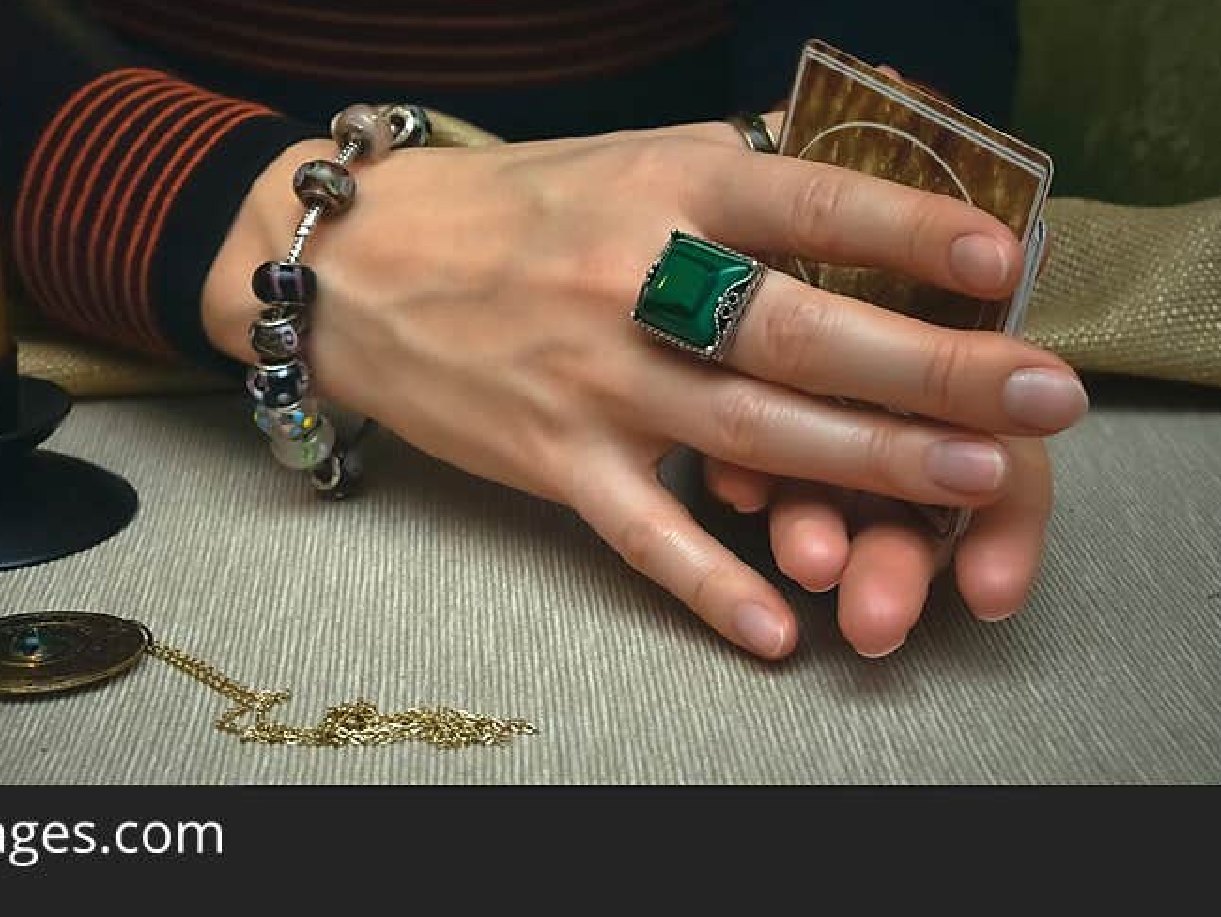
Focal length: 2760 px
**Question:** Depth estimate for the gold pendant near (128,639), please.
**Answer:** Around 20.3 in.

**Question:** Measure the gold chain near (339,718) to the engraved medallion near (38,652), straight line.
**Answer:** Around 2.3 in.

**Question:** Next: overall length of the beaded bracelet.
**Answer:** Around 3.0 in.

